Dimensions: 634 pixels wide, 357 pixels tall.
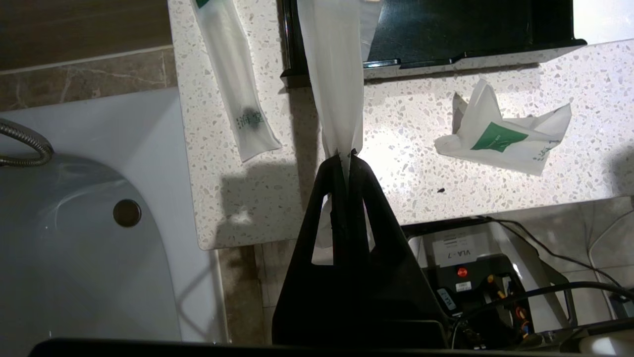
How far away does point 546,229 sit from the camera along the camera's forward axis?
3.562 ft

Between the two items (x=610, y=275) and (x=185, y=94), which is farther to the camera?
(x=610, y=275)

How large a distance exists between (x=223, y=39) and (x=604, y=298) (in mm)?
1450

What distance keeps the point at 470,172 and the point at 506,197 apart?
3.6 centimetres

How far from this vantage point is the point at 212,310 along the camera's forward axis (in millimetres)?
491

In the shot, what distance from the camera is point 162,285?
0.89 m

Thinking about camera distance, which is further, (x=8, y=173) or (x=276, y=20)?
(x=8, y=173)

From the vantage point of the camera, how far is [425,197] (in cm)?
27.1

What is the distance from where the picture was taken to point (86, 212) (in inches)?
36.72

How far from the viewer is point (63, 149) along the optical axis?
0.52 metres

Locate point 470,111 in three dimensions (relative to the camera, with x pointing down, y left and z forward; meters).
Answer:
(-0.055, -0.117, 0.245)

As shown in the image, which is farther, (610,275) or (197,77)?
(610,275)

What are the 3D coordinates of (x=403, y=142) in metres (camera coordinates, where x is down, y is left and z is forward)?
(-0.035, -0.072, 0.271)

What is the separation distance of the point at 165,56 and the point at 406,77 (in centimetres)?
44.8

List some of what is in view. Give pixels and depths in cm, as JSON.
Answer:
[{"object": "small sachet", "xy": [501, 136], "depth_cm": 23.1}, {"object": "bathtub", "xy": [74, 248], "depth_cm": 93.1}]

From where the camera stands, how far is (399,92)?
10.69 inches

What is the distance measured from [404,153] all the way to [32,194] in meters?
1.03

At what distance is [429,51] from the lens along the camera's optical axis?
0.862 ft
